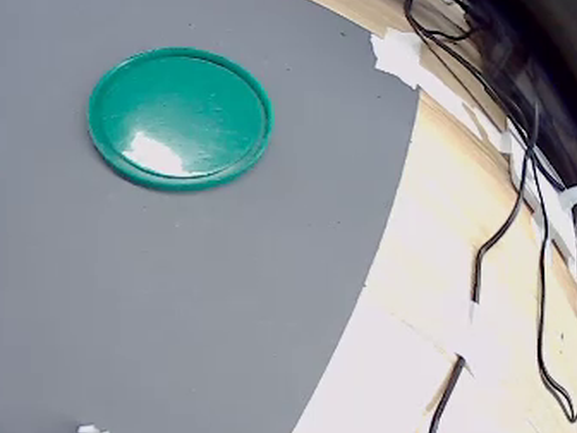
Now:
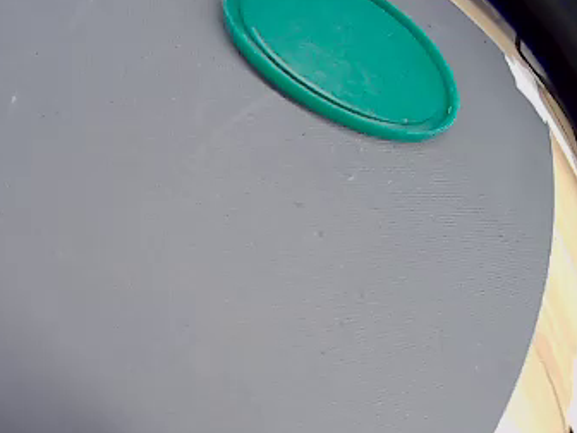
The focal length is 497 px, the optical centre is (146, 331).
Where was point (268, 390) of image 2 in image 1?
[139, 357]
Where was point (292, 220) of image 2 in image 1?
[140, 260]
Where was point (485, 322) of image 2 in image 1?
[299, 287]
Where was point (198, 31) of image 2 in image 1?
[76, 146]
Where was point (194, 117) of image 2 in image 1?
[78, 211]
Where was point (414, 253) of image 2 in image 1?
[226, 257]
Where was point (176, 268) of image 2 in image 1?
[78, 301]
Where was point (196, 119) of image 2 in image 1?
[79, 212]
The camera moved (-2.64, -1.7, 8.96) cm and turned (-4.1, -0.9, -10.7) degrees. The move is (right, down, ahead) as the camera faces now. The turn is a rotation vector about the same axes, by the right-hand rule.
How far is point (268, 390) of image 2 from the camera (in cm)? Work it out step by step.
Same point in image 1: (139, 357)
Lens distortion: too large to triangulate
Estimated depth ≈ 10.2 cm
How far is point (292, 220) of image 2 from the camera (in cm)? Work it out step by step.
Same point in image 1: (140, 260)
Lens distortion: too large to triangulate
Estimated depth ≈ 10.5 cm
